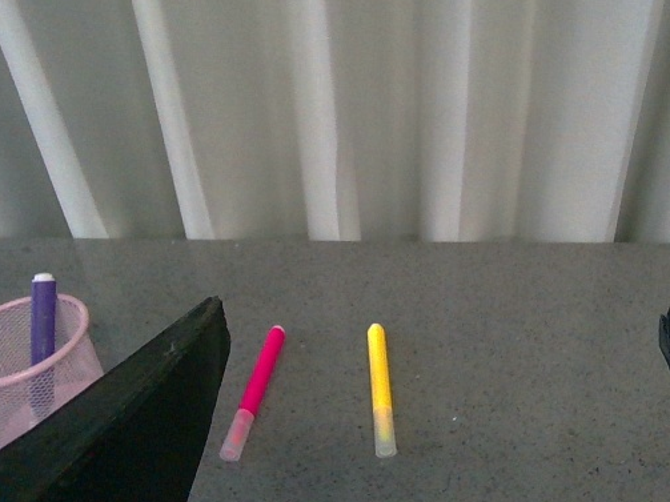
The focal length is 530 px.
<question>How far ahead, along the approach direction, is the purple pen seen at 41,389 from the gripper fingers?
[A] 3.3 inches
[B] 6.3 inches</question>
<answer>B</answer>
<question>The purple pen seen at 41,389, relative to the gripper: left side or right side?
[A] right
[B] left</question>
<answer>B</answer>
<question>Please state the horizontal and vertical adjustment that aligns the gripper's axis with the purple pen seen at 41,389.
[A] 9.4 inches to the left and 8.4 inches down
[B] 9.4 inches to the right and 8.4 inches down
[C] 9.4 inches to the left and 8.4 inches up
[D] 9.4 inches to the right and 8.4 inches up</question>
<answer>A</answer>
